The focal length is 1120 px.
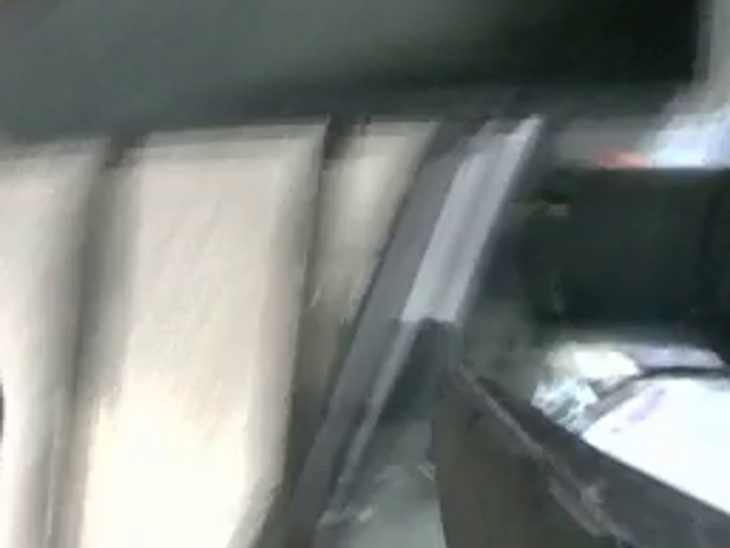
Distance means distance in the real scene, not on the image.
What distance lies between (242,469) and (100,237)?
80 mm

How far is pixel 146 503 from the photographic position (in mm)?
272

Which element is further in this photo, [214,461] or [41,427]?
[214,461]

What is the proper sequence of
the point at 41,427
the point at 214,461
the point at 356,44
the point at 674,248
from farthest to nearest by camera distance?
the point at 674,248 → the point at 214,461 → the point at 41,427 → the point at 356,44

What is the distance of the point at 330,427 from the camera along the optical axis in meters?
0.352

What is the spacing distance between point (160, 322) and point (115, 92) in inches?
6.09

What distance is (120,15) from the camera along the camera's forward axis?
120mm

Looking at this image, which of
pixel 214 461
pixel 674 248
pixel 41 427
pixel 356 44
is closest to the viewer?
pixel 356 44

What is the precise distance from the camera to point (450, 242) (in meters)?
0.387

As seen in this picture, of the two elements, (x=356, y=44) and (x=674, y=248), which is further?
(x=674, y=248)

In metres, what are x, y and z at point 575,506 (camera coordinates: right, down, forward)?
(0.017, 0.019, 0.096)

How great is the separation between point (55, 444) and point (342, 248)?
11.3 cm

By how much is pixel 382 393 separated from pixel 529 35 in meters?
0.244

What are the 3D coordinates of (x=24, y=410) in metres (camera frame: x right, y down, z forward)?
(-0.076, 0.030, 0.241)

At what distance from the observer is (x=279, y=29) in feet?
0.407

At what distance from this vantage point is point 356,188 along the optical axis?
13.15 inches

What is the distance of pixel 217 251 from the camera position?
0.288 meters

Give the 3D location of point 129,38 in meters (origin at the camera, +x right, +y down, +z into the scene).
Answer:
(-0.026, -0.026, 0.122)

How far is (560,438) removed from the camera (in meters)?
0.115

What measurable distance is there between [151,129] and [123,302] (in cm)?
14.3

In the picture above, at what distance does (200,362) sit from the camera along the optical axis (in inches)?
11.22

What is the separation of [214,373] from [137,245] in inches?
1.69
